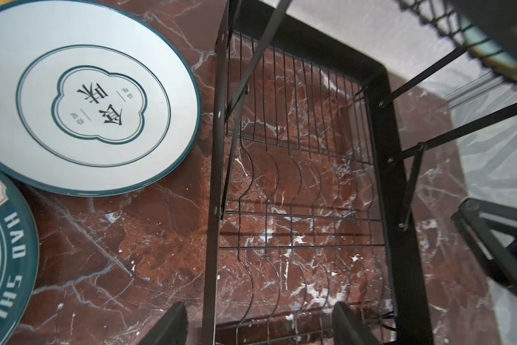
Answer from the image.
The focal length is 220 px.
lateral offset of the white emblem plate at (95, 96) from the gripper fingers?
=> Left 18 centimeters
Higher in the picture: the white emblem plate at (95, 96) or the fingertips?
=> The white emblem plate at (95, 96)
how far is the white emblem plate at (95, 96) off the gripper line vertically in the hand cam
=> Up 7 centimeters
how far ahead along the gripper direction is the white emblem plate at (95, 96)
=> 19 centimeters
